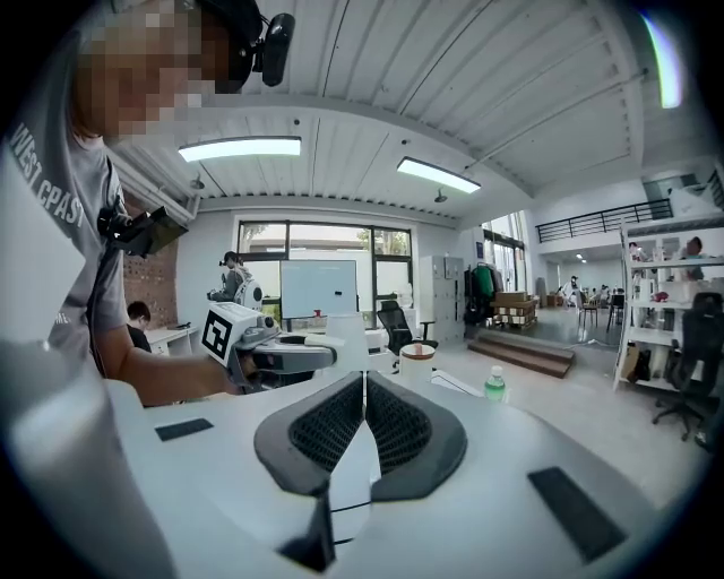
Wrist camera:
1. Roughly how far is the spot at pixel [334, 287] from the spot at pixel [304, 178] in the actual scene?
approximately 5.7 feet
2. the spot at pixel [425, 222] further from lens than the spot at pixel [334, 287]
yes
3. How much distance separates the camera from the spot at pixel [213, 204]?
approximately 7.4 feet
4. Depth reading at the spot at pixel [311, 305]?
approximately 8.4 feet
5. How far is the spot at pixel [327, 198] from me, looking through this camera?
approximately 9.3 feet
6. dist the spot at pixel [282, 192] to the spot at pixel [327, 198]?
approximately 2.6 feet
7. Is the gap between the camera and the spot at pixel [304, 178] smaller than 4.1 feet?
no
